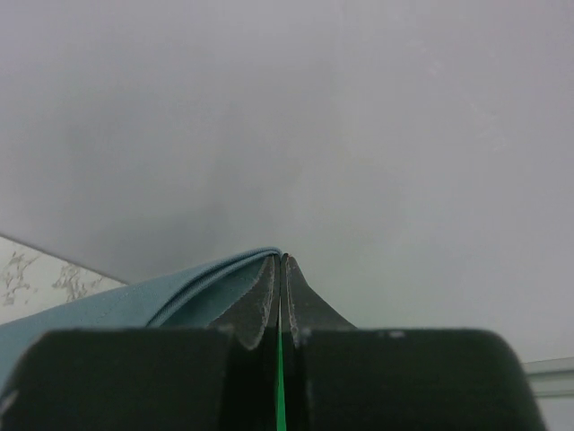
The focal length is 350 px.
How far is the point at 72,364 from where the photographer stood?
1.26 inches

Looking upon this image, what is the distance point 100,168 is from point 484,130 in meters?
0.203

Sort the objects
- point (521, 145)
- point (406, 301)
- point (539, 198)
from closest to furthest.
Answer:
point (521, 145), point (539, 198), point (406, 301)

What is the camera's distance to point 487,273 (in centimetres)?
23.9

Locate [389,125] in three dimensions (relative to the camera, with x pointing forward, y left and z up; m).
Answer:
(0.157, -0.047, 0.041)

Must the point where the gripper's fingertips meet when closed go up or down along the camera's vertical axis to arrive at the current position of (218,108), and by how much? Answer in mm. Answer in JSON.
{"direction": "up", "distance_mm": 71}

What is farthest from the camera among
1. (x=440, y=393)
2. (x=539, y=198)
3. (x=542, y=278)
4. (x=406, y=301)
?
(x=406, y=301)

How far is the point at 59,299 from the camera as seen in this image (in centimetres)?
28.4

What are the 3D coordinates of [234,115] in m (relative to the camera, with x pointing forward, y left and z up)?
(0.163, 0.024, 0.047)

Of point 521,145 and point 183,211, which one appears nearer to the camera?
point 521,145

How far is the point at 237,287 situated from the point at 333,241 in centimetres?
9.1

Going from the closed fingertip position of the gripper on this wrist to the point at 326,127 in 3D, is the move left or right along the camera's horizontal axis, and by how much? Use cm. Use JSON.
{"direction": "right", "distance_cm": 2.1}

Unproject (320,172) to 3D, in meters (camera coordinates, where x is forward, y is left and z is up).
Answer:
(0.184, -0.018, 0.023)

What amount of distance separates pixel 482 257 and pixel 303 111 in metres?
0.155

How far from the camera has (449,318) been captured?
30.3 centimetres

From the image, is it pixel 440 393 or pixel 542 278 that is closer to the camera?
pixel 440 393

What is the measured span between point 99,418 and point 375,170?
0.165m

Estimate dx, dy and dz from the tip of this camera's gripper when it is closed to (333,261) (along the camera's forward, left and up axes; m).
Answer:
(0.103, -0.036, -0.012)

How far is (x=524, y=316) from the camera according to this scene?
283mm

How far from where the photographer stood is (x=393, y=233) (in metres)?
0.216

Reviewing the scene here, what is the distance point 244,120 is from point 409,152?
8.0 centimetres

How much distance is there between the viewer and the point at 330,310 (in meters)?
0.090

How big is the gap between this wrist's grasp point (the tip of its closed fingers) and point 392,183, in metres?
0.077

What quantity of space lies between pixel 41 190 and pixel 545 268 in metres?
0.332

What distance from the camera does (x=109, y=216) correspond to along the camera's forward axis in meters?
0.241

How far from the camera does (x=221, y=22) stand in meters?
0.135

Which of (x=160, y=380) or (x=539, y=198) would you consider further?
(x=539, y=198)
